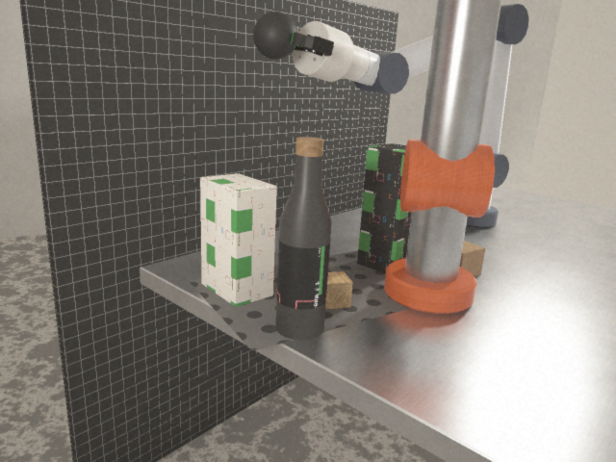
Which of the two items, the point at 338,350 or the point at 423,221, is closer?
the point at 338,350

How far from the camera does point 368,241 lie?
797 millimetres

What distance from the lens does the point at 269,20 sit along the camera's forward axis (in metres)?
0.700

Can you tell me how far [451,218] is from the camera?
645 mm

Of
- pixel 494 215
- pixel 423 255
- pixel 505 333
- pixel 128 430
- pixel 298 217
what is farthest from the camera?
pixel 128 430

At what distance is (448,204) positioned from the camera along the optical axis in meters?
0.635

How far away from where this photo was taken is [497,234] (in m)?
1.027

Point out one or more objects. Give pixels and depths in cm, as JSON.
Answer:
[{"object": "cube", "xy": [339, 291], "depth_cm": 65.3}, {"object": "bottle", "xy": [303, 248], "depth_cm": 54.2}, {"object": "ball", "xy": [274, 35], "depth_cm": 69.9}, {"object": "box", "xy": [238, 237], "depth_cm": 61.9}]

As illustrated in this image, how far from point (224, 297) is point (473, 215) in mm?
352

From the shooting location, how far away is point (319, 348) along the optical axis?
0.561 metres

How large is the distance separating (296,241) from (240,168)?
2.553 ft

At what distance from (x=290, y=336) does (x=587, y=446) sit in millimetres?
311

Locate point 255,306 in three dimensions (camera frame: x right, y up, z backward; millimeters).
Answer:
(-70, -101, -653)

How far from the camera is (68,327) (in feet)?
3.391

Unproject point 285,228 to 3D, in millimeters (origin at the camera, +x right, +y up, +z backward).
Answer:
(-25, 3, -545)

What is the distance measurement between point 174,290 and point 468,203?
42.1 cm

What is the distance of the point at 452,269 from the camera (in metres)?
0.674

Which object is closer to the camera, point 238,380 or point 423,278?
point 423,278
